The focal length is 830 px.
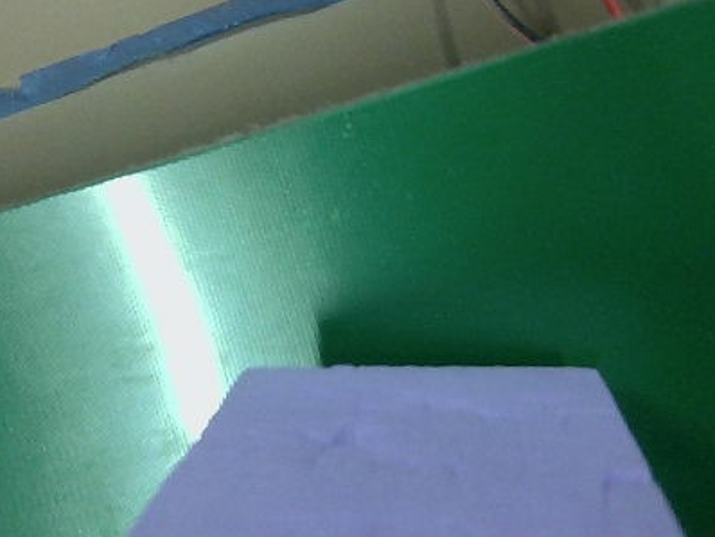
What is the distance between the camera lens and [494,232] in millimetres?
151

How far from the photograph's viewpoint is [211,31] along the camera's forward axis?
0.772ft

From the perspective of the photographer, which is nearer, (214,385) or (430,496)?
(430,496)

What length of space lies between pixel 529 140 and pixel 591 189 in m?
0.014

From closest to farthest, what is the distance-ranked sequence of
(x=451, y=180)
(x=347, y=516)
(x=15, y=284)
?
(x=347, y=516) → (x=451, y=180) → (x=15, y=284)

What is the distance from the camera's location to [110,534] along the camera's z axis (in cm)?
18.1

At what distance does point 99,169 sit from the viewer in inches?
9.89

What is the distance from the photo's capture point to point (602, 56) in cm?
14.2

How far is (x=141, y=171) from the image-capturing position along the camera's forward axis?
0.169 meters

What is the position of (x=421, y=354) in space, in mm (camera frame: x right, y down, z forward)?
(12, 16, 158)

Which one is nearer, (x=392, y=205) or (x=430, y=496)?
(x=430, y=496)

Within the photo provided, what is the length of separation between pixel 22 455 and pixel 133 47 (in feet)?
0.398

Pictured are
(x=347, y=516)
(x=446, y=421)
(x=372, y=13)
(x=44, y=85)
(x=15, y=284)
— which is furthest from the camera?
(x=44, y=85)

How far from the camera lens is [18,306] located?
0.594 feet

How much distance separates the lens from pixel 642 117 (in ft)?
0.465

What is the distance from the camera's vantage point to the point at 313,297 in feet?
0.532

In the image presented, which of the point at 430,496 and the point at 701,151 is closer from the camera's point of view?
the point at 430,496

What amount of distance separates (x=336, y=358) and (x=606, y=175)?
0.061 m

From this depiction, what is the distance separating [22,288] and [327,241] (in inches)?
2.79

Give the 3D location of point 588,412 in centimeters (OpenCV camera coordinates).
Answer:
(3.6, 2.2, 12.9)

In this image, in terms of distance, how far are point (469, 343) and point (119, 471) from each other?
82 mm

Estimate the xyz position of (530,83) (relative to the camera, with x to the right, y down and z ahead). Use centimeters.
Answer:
(3.0, -3.2, 14.6)

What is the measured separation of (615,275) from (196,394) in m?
0.086
